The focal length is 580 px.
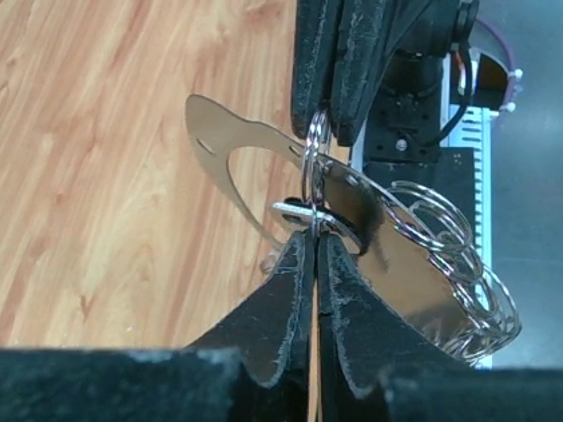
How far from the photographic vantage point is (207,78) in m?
0.595

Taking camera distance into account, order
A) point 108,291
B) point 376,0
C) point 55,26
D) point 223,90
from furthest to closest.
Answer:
point 55,26
point 223,90
point 108,291
point 376,0

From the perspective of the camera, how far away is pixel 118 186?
0.548 metres

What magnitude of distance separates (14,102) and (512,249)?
0.504 meters

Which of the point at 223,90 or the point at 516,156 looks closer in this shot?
the point at 516,156

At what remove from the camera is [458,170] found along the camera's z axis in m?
0.522

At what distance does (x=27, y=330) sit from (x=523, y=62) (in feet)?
1.738

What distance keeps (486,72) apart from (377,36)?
50.4cm

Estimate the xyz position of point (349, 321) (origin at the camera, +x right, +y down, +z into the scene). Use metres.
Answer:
(0.011, 0.017, 0.089)

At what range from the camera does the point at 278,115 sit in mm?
569

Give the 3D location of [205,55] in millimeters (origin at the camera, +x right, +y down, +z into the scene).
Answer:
(-79, -165, 609)

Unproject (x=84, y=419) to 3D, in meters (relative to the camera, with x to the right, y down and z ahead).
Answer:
(-0.011, 0.011, 0.033)

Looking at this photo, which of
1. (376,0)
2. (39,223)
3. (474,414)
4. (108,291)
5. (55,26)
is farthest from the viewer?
(55,26)

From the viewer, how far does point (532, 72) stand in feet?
1.860

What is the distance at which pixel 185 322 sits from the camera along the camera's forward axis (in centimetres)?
48.7

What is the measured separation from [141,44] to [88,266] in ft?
0.821

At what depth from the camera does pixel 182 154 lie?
55.7 cm

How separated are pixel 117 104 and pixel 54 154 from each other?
77mm

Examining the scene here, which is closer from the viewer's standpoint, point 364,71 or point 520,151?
point 364,71

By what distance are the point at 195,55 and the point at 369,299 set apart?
0.552m

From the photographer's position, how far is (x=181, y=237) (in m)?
0.520

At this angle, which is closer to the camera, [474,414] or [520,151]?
[474,414]

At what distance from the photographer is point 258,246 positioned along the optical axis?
1.677ft
